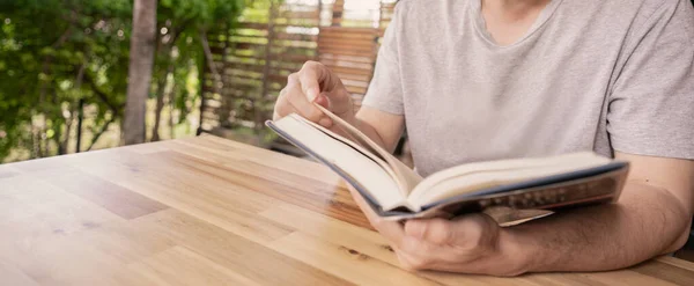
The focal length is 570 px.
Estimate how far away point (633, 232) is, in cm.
56.2
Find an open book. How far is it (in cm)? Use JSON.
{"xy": [453, 182], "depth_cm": 44.1}
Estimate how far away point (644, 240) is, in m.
0.564
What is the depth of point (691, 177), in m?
0.652
